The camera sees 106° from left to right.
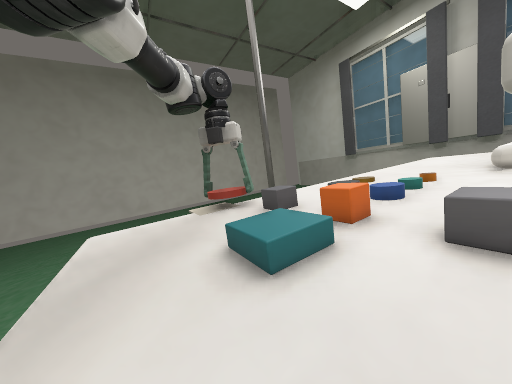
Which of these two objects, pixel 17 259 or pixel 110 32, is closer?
pixel 110 32

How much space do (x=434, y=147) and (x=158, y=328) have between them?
5.288 metres

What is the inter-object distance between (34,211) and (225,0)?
5.769 metres

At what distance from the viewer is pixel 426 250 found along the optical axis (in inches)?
6.10

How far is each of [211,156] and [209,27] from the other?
3.258m

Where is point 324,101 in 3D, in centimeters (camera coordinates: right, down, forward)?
(203.1, -268.3, 571.7)

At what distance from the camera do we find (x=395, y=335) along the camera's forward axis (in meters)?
0.088

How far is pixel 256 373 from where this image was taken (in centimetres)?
8.0

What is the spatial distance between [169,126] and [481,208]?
6.356 metres

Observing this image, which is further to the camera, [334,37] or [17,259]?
[334,37]

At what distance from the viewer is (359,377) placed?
0.073 m

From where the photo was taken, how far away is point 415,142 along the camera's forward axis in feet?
13.109

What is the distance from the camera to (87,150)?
4.638 metres

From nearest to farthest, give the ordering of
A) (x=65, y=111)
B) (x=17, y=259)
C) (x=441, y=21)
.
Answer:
(x=17, y=259)
(x=441, y=21)
(x=65, y=111)

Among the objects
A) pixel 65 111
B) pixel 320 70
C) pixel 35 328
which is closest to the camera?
pixel 35 328

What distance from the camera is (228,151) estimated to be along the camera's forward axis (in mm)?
6596

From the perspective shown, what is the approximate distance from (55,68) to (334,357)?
6.792 meters

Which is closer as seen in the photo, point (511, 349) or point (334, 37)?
point (511, 349)

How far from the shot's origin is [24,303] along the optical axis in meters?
1.589

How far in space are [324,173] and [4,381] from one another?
6515mm

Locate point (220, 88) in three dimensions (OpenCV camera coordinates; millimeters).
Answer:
(-82, -238, 443)

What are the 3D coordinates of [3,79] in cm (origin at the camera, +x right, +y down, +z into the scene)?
(-512.2, -228.2, 391.1)

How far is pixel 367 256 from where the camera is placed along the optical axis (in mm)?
158
